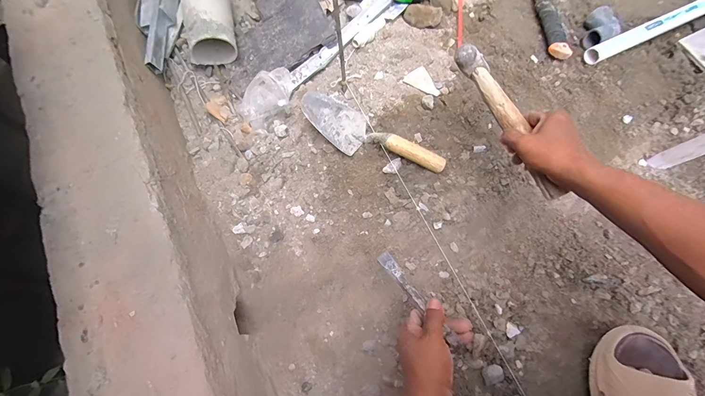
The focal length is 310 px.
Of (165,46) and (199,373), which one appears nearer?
(199,373)

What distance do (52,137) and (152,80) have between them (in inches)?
8.09

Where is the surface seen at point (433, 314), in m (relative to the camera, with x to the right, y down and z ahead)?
(0.106, 0.153, 0.407)

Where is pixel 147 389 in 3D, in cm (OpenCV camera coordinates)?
(-22.4, 20.9, 33.9)

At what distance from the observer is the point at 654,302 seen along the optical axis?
470 mm

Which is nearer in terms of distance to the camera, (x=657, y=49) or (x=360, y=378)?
(x=360, y=378)

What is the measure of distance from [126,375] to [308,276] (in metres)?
0.276

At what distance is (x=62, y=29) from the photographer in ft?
1.635

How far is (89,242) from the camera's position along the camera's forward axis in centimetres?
39.2

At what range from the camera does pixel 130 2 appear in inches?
26.20

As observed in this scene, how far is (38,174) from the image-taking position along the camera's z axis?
42.7cm

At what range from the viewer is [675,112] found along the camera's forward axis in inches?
23.37

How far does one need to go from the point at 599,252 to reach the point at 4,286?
0.943 meters

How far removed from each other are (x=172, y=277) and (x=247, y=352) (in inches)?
6.59

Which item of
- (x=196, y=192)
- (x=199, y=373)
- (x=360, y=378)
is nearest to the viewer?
(x=199, y=373)

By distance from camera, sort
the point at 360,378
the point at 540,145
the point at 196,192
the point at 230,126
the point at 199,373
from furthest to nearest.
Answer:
1. the point at 230,126
2. the point at 196,192
3. the point at 360,378
4. the point at 540,145
5. the point at 199,373

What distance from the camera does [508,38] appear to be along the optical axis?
66.0 centimetres

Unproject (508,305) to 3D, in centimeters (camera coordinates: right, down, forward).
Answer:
(25.9, 17.9, 51.6)

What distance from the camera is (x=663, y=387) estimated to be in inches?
15.60

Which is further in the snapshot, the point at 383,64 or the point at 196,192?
the point at 383,64

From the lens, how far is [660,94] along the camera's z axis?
597 mm

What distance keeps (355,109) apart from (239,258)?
0.354 meters

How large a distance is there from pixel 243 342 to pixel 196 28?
0.565 meters
